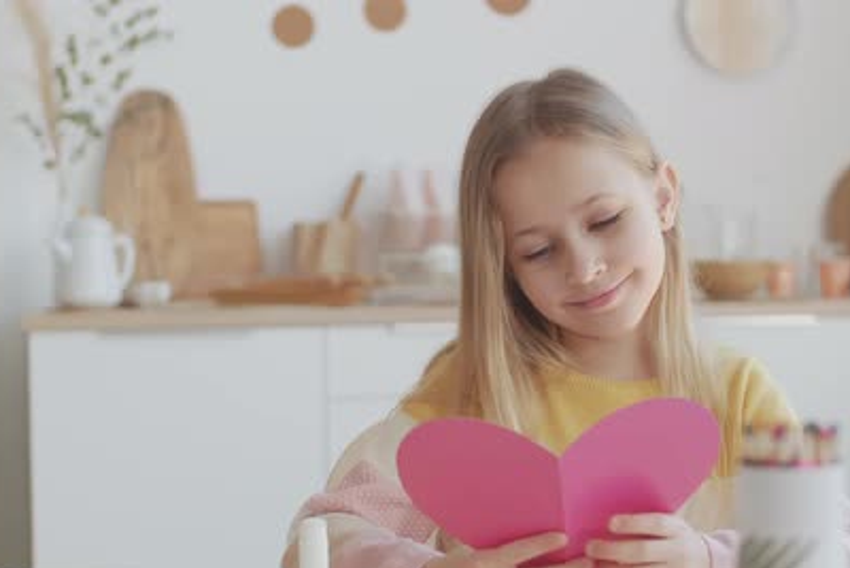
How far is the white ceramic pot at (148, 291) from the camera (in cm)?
378.3
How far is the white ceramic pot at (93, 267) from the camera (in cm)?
372.9
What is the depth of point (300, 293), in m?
3.770
